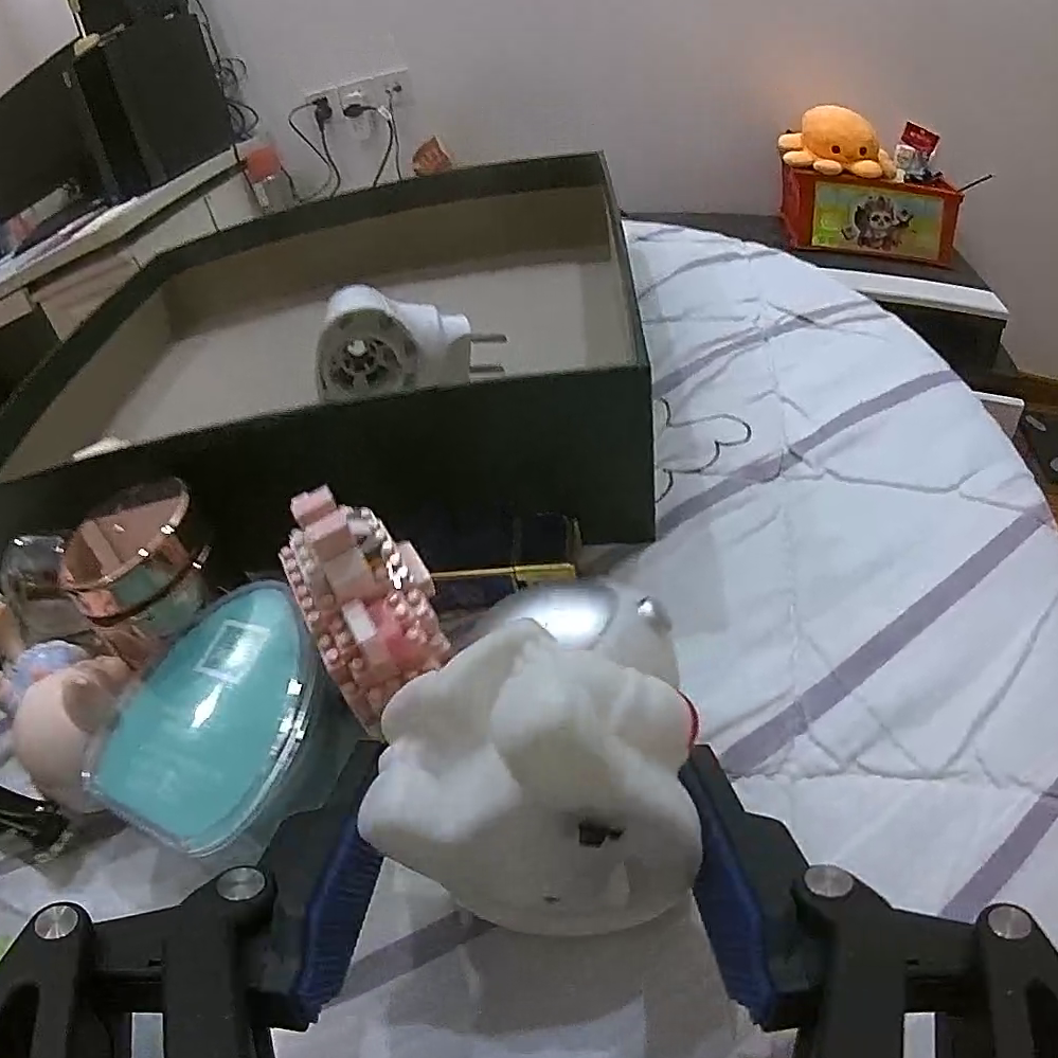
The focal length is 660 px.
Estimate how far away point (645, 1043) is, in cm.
9.9
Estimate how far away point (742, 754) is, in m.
0.134
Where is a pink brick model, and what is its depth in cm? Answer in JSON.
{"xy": [361, 590], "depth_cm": 12.0}
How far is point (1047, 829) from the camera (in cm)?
10.5
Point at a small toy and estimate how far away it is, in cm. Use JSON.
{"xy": [838, 141], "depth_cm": 81.3}
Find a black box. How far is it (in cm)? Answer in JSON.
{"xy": [173, 365], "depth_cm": 32.0}
